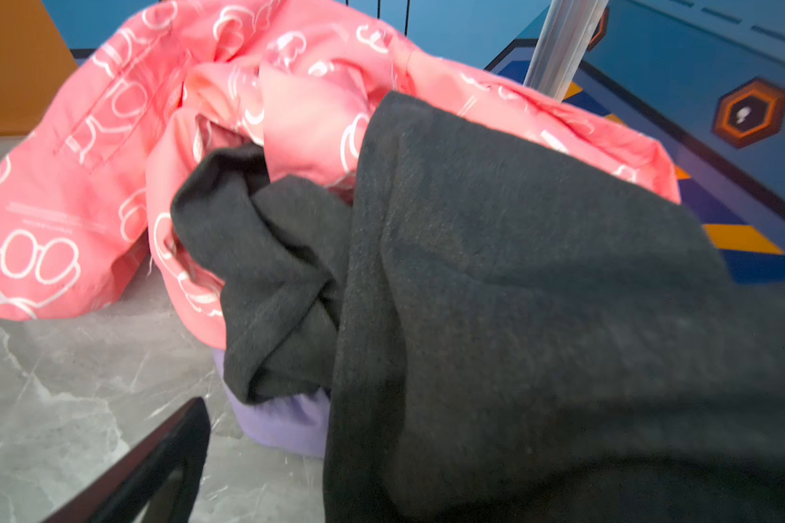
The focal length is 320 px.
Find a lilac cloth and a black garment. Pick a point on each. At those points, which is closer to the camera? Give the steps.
Lilac cloth: at (284, 423), depth ≈ 17.1 cm
Black garment: at (265, 233), depth ≈ 14.8 cm
Compare the depths: 14.8 < 17.1
Closer: black garment
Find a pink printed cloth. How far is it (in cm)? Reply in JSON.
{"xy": [268, 66], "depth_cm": 16.9}
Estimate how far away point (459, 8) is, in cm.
38.4
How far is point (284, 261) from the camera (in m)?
0.15
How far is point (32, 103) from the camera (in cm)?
40.1
